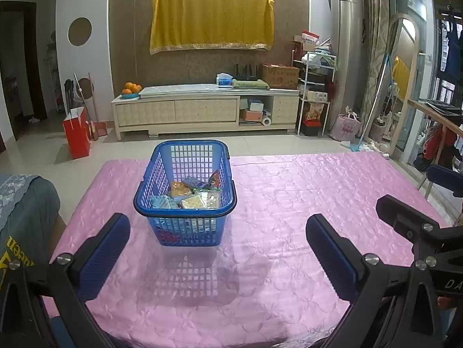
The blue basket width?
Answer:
7.0 inches
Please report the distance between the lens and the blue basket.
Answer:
21.3 inches
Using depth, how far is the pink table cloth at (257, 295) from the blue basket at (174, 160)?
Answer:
15.0 inches
